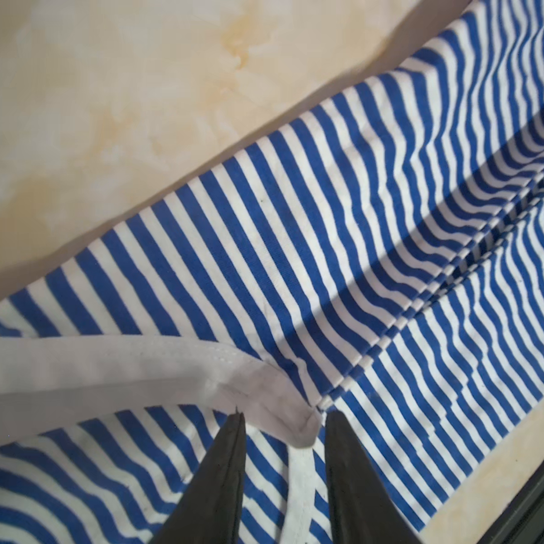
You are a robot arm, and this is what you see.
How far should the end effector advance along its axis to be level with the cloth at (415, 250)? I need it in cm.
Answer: About 6.1 cm.
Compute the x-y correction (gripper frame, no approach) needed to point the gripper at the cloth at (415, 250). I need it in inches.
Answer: Right: 2.4 in, up: 1.2 in.
